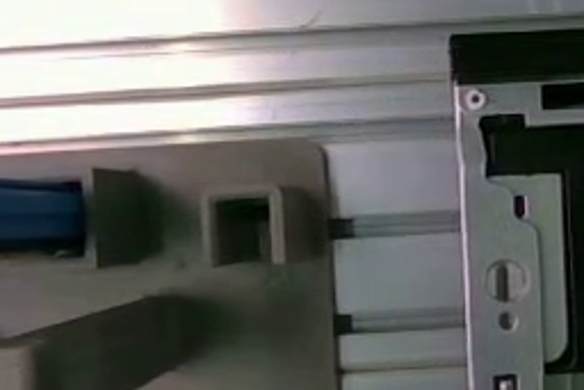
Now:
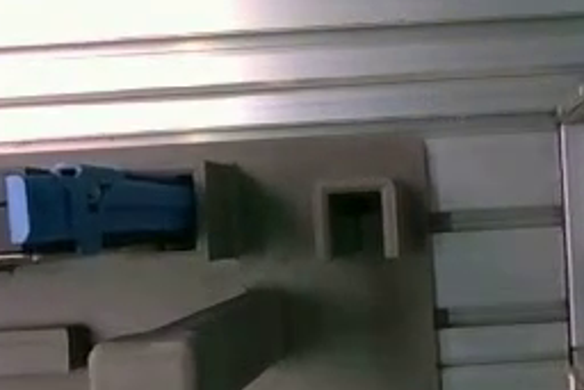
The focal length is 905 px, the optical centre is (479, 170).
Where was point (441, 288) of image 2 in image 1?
[341, 294]
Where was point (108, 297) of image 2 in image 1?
[10, 303]
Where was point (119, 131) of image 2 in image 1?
[22, 136]
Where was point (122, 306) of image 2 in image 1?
[22, 312]
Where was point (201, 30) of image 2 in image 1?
[106, 36]
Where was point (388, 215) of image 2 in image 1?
[275, 222]
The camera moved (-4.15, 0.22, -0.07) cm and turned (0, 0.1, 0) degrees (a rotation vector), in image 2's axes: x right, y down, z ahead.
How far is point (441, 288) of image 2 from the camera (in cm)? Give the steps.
Match in image 1: (341, 294)
Lens distortion: small
Without the rotation = (341, 294) rotated by (0, -0.1, 0) degrees = (339, 294)
Disparity in x = 339 - 441 = -102 px
Pixels from centre = 339 - 479 = -140 px
Depth = (focal length * move right - pixels from centre * move ahead) / disparity = (905 * (-4.15) - (-140) * (-0.07)) / (-102) = (-3755.75 - 9.8) / (-102) = -3765.55 / (-102) = 36.9 cm
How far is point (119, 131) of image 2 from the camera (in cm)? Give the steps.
Match in image 1: (22, 136)
Lens distortion: small
Without the rotation = (22, 136) rotated by (0, -0.1, 0) degrees = (20, 136)
Disparity in x = 20 - 119 = -99 px
Pixels from centre = 20 - 479 = -459 px
Depth = (focal length * move right - pixels from centre * move ahead) / disparity = (905 * (-4.15) - (-459) * (-0.07)) / (-99) = (-3755.75 - 32.13) / (-99) = -3787.88 / (-99) = 38.3 cm
